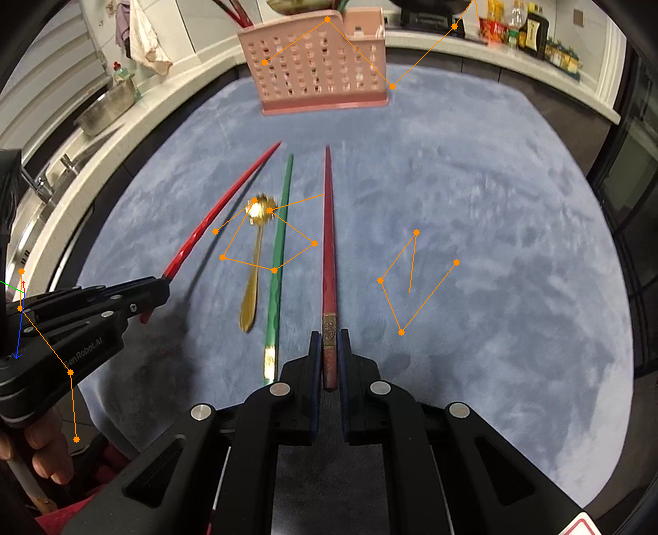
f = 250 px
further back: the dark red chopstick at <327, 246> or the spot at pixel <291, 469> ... the dark red chopstick at <327, 246>
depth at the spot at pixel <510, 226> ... 17.8 centimeters
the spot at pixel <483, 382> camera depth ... 13.0 centimeters
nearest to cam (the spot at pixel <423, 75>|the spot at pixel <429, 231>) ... the spot at pixel <429, 231>
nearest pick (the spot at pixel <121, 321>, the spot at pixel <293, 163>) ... the spot at pixel <121, 321>
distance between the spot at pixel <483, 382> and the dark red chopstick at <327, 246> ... 14.0 centimeters
